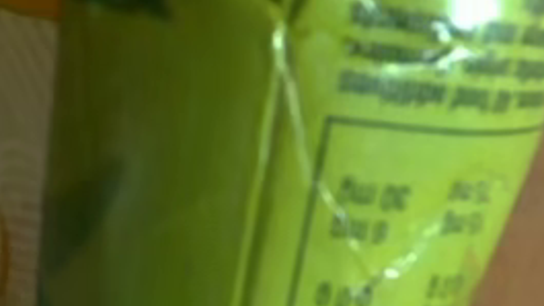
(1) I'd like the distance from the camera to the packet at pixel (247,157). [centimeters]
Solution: 4.9
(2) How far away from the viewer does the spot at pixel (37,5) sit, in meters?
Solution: 0.054
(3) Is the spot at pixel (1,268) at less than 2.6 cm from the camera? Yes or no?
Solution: No.
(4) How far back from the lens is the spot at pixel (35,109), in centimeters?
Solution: 5.6
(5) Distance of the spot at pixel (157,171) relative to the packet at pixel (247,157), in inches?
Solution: 0.3
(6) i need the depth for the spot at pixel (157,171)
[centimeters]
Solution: 5.0
